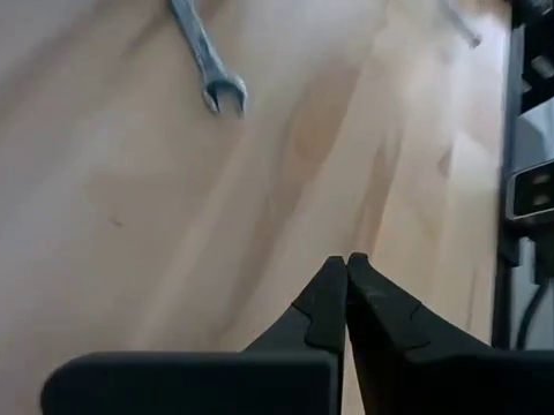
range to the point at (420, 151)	242 millimeters
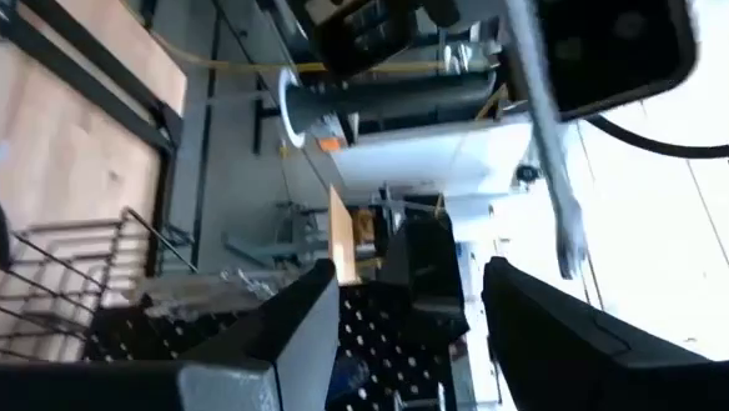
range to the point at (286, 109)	2000 millimeters
